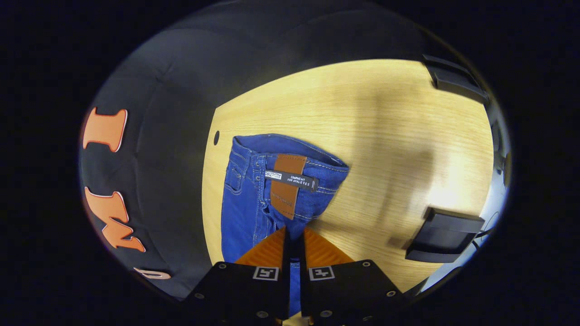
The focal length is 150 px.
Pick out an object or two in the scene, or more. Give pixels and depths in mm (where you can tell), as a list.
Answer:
- waist (290, 163): 152 mm
- dark box (446, 235)

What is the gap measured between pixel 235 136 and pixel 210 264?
0.880m

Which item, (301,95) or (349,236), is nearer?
(349,236)

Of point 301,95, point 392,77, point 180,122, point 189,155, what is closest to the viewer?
point 392,77

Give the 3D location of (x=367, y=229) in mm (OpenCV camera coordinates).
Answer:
(74, 68, 113)

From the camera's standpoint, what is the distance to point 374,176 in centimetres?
11.7

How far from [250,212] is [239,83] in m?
0.558

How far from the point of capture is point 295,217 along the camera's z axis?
0.460 ft

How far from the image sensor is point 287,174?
150 millimetres

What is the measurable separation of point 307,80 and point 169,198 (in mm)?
607

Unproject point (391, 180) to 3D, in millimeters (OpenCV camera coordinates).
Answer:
(89, 13, 105)

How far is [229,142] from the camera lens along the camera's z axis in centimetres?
33.8

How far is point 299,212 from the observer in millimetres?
140

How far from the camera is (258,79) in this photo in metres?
0.497

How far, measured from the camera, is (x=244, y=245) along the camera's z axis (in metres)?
0.241

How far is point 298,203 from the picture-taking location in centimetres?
14.0

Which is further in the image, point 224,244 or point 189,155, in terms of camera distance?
point 189,155

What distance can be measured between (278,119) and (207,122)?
440mm
